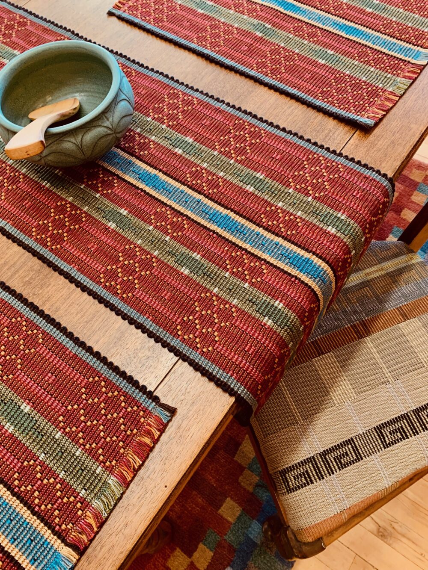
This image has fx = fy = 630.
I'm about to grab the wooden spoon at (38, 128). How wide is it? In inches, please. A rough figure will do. 2 inches
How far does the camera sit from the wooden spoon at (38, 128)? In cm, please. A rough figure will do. 91 centimetres
